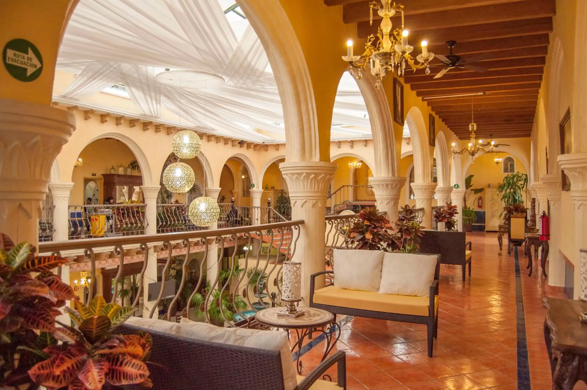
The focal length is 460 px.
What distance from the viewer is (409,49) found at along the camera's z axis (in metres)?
3.98

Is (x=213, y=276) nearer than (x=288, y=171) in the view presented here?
No

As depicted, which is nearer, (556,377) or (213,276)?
(556,377)

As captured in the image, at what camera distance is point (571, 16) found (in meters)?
4.04

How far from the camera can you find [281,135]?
685 inches

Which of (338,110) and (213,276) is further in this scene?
(213,276)

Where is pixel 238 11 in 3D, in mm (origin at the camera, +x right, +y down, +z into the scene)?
(-929, -3083, 7762)

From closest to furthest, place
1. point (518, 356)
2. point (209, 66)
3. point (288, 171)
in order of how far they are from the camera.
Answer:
point (518, 356) → point (288, 171) → point (209, 66)

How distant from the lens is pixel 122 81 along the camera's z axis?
26.5ft

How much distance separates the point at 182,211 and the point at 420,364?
1253 centimetres

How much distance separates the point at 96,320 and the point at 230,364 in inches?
20.1

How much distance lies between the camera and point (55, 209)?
1064 centimetres

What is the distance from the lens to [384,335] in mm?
4242

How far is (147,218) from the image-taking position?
42.8 feet

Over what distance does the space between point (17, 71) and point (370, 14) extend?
10.7 feet

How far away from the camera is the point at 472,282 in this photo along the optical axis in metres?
7.12

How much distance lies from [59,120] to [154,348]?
44.0 inches

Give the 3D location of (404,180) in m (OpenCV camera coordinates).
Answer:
(1.89, -0.26, 7.89)

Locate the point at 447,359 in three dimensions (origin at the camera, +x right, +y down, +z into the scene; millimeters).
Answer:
(1224, 1303, 3658)

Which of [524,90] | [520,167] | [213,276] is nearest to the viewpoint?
[524,90]

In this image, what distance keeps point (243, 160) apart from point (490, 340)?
47.5 feet

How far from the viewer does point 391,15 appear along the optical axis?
3836mm

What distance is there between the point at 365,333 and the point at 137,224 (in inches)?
401
